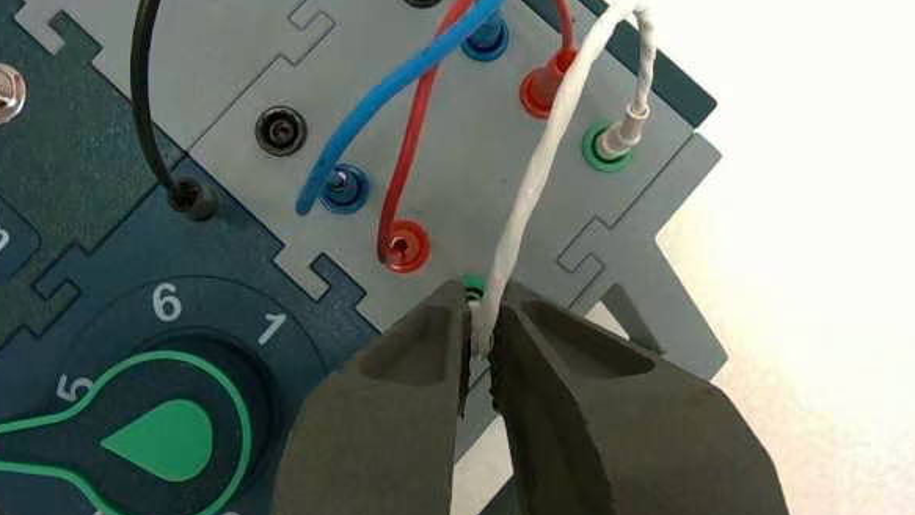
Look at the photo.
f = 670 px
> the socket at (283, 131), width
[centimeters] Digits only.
1.4
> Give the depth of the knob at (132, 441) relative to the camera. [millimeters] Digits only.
153
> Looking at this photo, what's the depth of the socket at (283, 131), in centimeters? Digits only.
18.0
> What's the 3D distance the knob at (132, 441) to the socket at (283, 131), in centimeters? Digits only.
8.4
